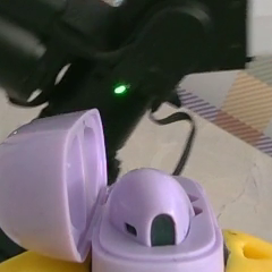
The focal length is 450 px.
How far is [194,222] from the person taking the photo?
70 millimetres

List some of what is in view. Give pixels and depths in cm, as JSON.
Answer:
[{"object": "open lavender charging case", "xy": [158, 271], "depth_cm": 5.9}]

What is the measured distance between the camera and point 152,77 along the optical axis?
224mm

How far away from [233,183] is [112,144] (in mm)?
414

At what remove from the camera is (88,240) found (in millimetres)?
71

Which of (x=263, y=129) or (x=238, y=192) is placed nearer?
(x=238, y=192)

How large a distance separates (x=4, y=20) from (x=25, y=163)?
0.189 m

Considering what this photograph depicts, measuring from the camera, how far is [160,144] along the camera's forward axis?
0.666 metres

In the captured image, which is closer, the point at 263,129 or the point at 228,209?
the point at 228,209

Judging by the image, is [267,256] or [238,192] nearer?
[267,256]

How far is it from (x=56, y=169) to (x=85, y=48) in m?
0.181

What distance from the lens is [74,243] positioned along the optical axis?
0.212 feet

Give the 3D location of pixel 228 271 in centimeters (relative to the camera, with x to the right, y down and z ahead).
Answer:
(1.4, 2.1, 7.1)

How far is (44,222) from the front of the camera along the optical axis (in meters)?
0.064

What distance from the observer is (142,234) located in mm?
63

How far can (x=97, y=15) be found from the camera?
9.85 inches

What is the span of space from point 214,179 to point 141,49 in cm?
45.3

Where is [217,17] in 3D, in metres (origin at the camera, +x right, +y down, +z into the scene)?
(0.040, -0.058, 0.213)
